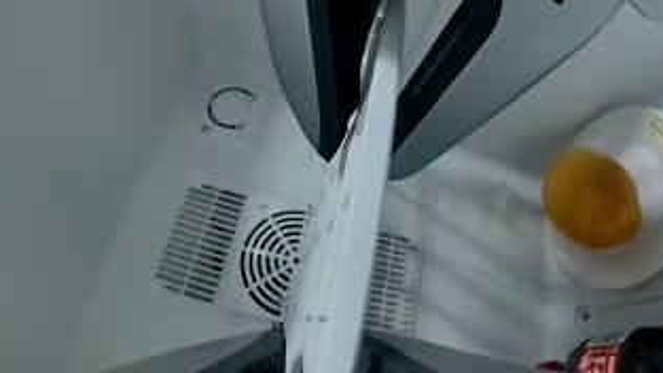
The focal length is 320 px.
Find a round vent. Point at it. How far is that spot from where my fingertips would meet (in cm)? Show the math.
Where the fingertips would meet: pixel (341, 318), depth ≈ 11.0 cm
Round vent: pixel (270, 251), depth ≈ 22.9 cm
Ahead = object depth − fingertip depth = 22.9 − 11.0 = 11.9 cm
Right of the fingertips ≈ -4.4 cm
Down from the fingertips ≈ 0.5 cm
Straight-line distance = √(ahead² + right² + down²) = √(11.9² + (-4.4)² + 0.5²) = 12.7 cm
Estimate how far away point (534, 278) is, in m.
0.246
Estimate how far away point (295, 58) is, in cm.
9.6
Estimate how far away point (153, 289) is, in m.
0.209
